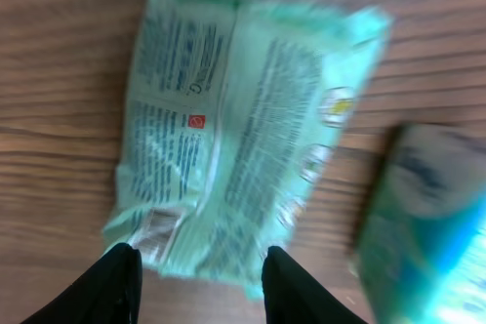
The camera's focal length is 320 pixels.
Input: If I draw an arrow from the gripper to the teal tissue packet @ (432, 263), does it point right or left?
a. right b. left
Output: a
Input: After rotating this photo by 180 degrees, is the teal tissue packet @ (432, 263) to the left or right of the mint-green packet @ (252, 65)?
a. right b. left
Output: b
